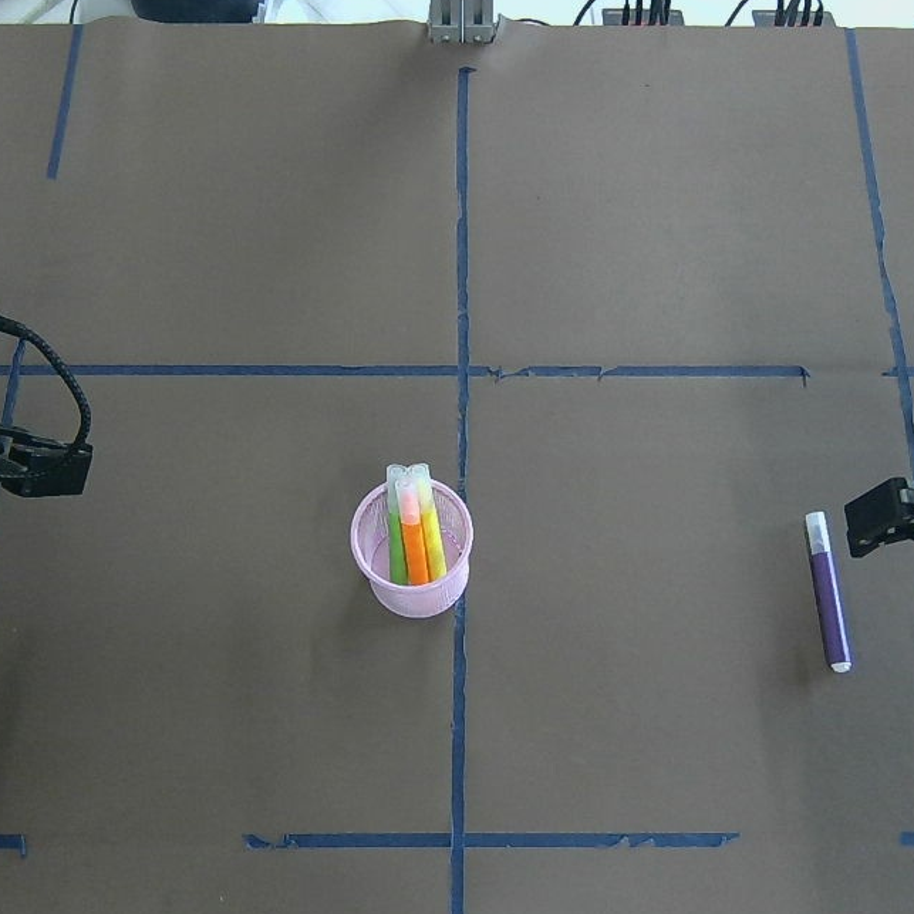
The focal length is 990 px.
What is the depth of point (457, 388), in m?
0.891
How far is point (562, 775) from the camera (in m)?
0.774
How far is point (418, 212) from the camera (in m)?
0.957
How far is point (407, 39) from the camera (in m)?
1.026
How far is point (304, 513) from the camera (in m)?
0.851
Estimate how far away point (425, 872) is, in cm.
74.5
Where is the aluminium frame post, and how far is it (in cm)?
(458, 10), 99.4 cm
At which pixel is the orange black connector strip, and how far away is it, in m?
(641, 14), 1.125 m
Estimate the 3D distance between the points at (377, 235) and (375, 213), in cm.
2.8
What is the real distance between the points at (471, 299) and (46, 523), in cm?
42.2
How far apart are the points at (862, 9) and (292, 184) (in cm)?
73.4
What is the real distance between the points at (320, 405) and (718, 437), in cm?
35.5
